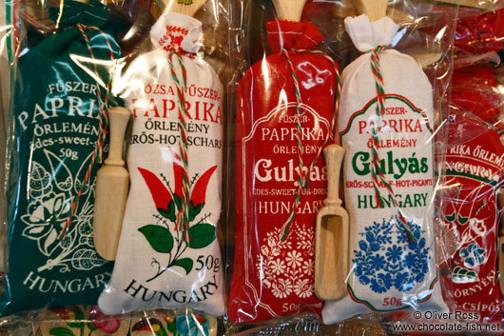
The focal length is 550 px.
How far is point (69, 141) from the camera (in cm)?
26.3
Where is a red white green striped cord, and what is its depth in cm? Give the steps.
Pixel: (100, 123)
Edge pixels: (62, 237), (102, 31)
Span in pixels = √((102 - 62)² + (237 - 31)²) = 210 px
Real span ≈ 10.2 cm
Depth = focal length · real span / span in pixels = 550 · 10.2 / 210 = 26.7 cm
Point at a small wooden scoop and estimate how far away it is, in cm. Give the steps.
Pixel: (332, 234)
Edge pixels: (330, 299), (334, 145)
Span in pixels = √((334 - 330)² + (299 - 145)²) = 154 px
Real span ≈ 7.6 cm
Depth = focal length · real span / span in pixels = 550 · 7.6 / 154 = 27.1 cm
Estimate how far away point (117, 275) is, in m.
0.26
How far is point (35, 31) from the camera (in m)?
0.28
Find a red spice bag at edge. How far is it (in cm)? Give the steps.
Pixel: (277, 174)
Edge pixels: (265, 317), (294, 23)
Span in pixels = √((294 - 265)² + (317 - 23)²) = 295 px
Real span ≈ 14.8 cm
Depth = focal length · real span / span in pixels = 550 · 14.8 / 295 = 27.6 cm
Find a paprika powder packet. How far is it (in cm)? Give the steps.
Pixel: (385, 178)
Edge pixels: (382, 18), (391, 309)
Span in pixels = √((391 - 382)² + (309 - 18)²) = 291 px
Real span ≈ 14.5 cm
Depth = focal length · real span / span in pixels = 550 · 14.5 / 291 = 27.4 cm
